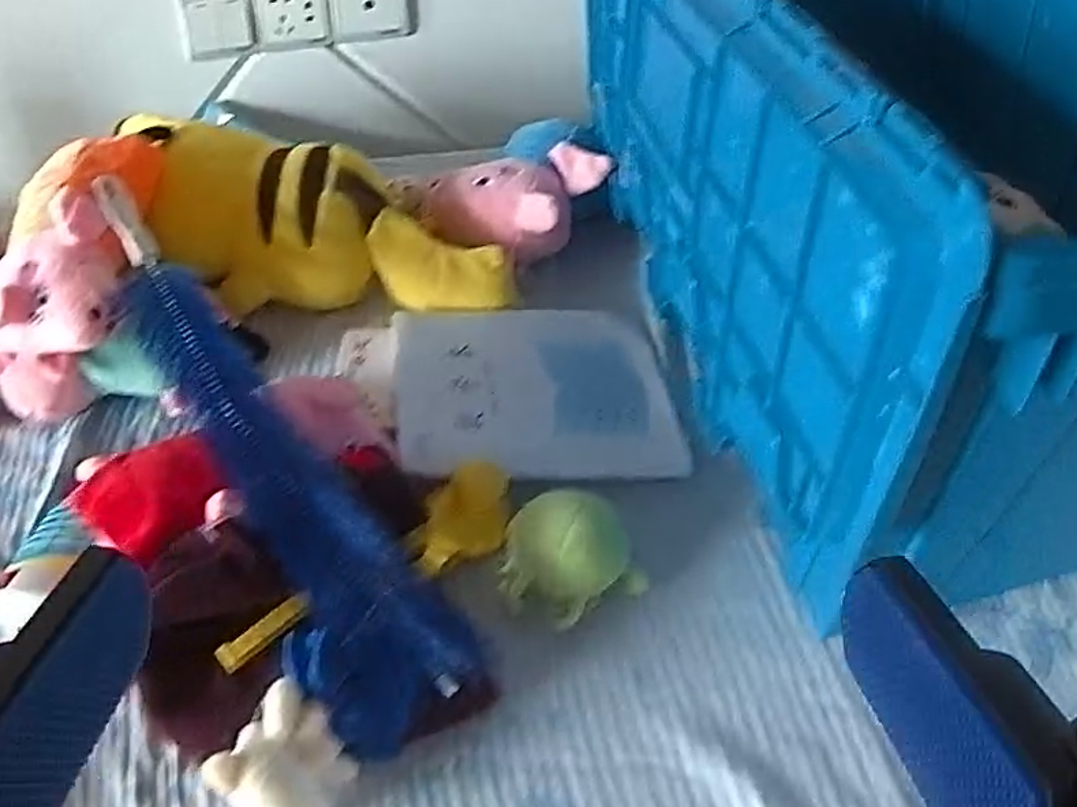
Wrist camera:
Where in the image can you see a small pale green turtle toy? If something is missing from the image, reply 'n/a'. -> (573, 555)
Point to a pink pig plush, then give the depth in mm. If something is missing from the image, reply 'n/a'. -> (512, 206), 673 millimeters
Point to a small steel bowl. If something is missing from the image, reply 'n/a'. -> n/a
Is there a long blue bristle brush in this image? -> yes
